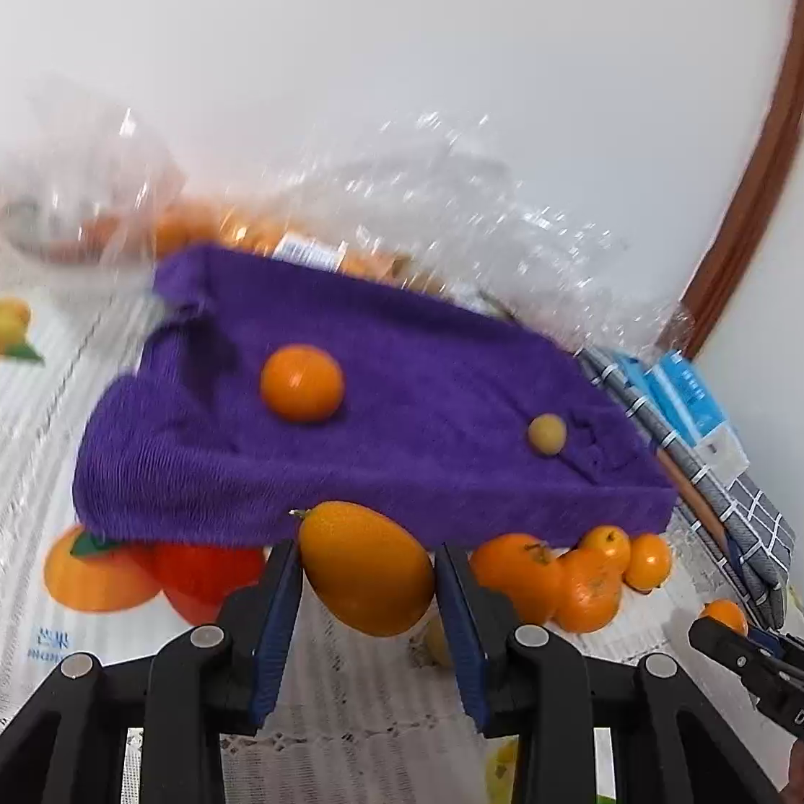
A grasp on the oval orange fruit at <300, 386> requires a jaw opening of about 41 mm.
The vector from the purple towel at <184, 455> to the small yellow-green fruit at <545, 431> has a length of 229 mm.
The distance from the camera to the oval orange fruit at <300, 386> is 202 mm.
